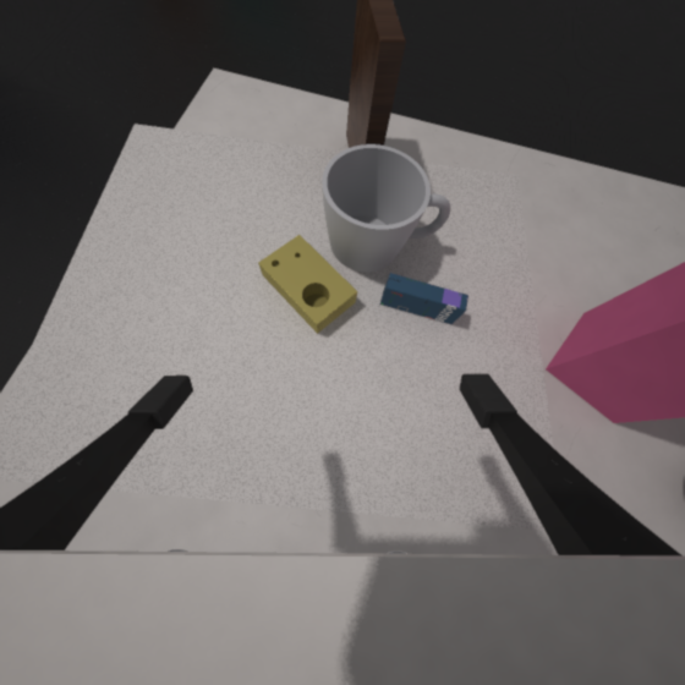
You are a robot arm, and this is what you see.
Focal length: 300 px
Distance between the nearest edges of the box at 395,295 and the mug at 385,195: 0.018 meters
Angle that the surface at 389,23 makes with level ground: 0 degrees
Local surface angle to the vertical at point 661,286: 0 degrees
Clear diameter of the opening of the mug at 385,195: 0.082 meters
